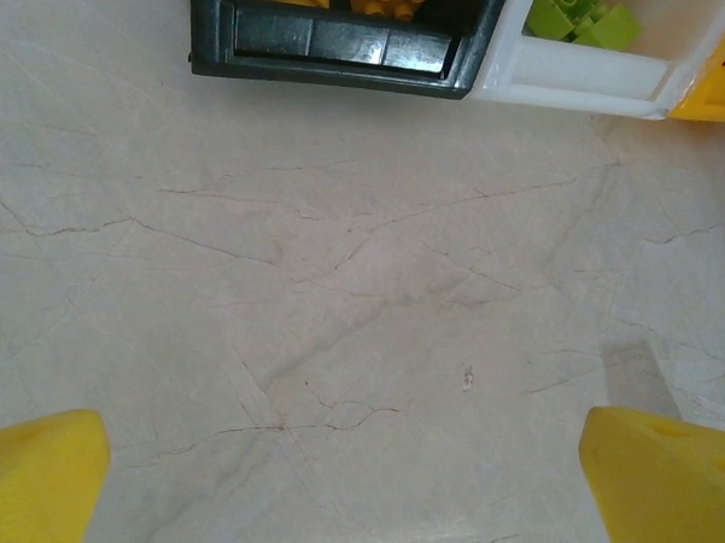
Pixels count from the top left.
If the black bin @ (x=245, y=36) were pushed to the right in the image, would it end up nearer the photo's centre? -> yes
Moving sideways, through which edge could the black bin @ (x=245, y=36) leave the frame after the shorter trip: left or right? -> left
